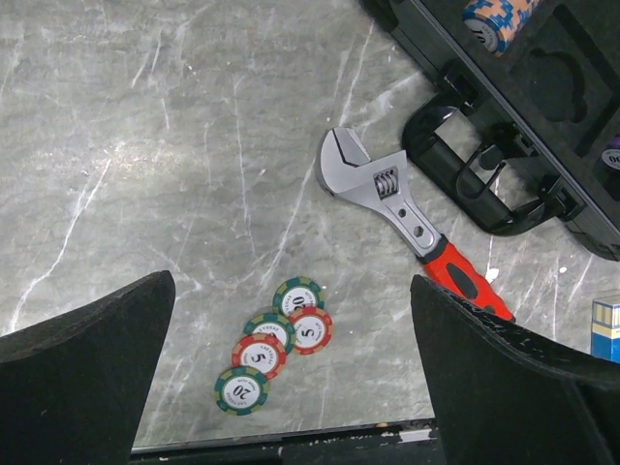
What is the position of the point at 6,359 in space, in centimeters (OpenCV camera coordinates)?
(-5.3, 2.2, 7.1)

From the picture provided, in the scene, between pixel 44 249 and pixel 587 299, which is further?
pixel 587 299

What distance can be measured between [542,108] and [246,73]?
0.727ft

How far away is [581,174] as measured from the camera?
1.015 ft

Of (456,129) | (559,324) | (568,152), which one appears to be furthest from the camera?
(559,324)

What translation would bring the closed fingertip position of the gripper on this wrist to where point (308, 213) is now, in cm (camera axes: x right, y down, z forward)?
(0.6, -3.2, 16.3)

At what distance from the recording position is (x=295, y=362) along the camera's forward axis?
0.323m

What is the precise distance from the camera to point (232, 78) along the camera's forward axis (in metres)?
0.286

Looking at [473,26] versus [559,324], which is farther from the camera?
[559,324]

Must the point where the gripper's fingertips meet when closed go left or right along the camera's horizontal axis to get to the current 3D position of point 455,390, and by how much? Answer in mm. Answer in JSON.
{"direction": "right", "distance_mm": 44}

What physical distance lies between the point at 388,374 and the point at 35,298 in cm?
26.8

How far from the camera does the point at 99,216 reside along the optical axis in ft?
0.892

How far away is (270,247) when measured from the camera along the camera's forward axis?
307mm

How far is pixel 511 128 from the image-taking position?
0.985 ft

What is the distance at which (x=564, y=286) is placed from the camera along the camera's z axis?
1.281 ft

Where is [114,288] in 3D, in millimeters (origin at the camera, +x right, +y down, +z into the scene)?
(-132, 38, 280)

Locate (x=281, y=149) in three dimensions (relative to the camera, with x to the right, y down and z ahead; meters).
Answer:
(-0.020, -0.059, 0.301)

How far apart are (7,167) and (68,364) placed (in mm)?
229

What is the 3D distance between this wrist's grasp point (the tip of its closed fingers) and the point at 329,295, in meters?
0.179

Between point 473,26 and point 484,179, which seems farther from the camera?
point 484,179

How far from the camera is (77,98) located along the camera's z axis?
26.0 cm

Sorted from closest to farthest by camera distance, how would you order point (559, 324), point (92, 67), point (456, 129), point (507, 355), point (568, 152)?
point (507, 355) → point (92, 67) → point (568, 152) → point (456, 129) → point (559, 324)

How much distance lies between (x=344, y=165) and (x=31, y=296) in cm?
22.6

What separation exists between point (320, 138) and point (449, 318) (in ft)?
0.721

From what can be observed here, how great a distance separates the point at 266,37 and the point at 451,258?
0.709 ft

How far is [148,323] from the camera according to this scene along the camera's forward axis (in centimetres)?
12.6

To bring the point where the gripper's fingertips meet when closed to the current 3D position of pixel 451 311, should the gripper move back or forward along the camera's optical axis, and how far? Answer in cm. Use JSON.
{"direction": "back", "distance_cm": 4.0}
